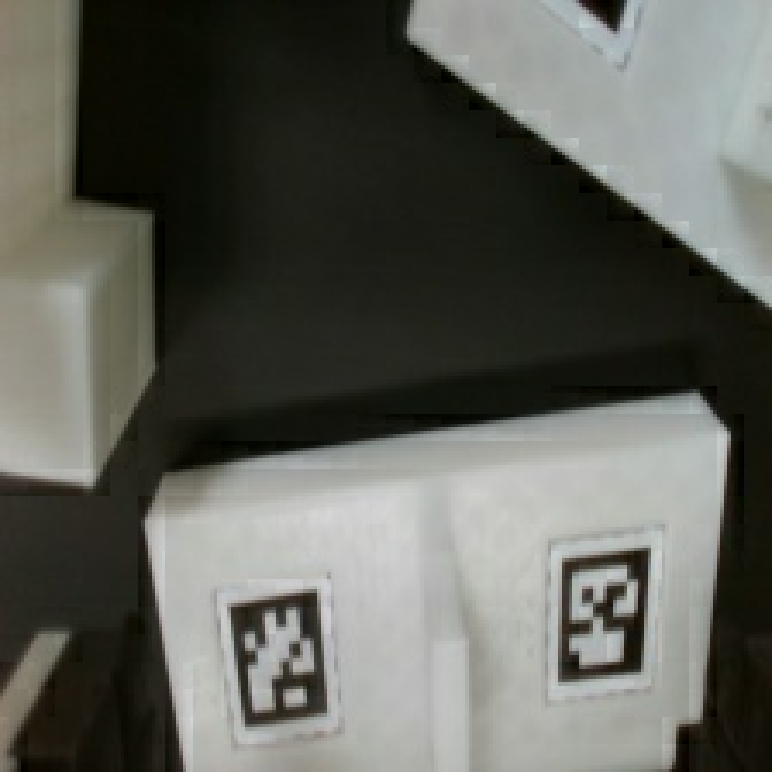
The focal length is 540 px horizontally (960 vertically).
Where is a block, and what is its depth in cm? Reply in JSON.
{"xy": [542, 584], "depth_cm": 12.3}
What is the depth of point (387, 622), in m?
0.124
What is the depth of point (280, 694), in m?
0.128
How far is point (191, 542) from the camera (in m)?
0.119
